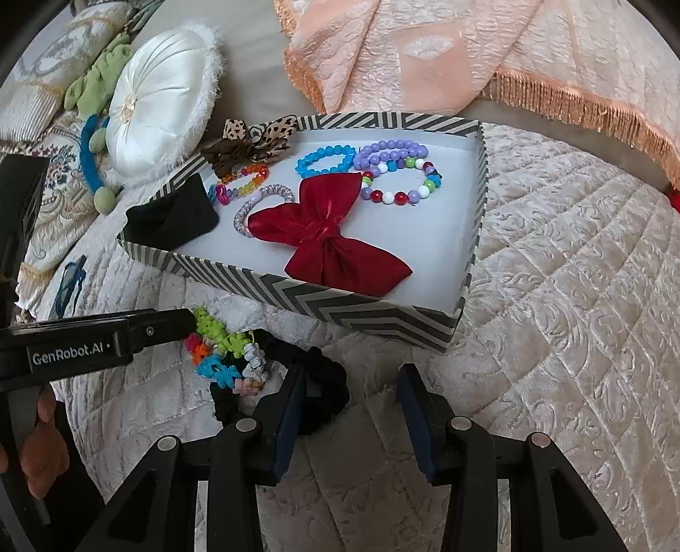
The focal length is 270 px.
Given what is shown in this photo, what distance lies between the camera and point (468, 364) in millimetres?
114

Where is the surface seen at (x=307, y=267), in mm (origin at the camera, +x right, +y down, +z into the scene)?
(-17, -5, 144)

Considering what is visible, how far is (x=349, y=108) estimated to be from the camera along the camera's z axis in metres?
0.373

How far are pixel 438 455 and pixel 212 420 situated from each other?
0.113 metres

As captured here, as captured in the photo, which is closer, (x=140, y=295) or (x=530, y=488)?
(x=530, y=488)

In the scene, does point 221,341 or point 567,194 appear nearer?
point 221,341

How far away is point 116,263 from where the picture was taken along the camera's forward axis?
0.265 meters

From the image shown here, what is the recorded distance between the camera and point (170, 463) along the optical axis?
51 mm

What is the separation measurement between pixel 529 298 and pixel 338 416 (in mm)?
122

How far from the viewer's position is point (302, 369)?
10.7 cm

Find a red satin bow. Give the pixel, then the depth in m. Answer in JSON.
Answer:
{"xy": [331, 232], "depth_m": 0.161}

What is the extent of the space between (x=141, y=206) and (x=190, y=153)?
287 millimetres

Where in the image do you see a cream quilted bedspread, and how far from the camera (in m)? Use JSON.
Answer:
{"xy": [567, 299], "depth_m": 0.122}

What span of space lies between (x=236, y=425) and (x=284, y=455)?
1.7 cm

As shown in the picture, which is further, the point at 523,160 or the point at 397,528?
the point at 523,160

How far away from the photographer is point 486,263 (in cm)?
15.1

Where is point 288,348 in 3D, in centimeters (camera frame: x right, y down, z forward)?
(-2.6, 3.5, 12.9)

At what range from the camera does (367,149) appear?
0.254m

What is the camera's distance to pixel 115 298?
21.6 cm

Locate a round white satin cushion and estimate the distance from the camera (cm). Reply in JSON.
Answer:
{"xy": [157, 103], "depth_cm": 34.5}

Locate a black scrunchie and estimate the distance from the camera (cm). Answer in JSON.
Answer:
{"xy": [318, 378], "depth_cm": 11.6}

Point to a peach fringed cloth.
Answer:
(432, 44)
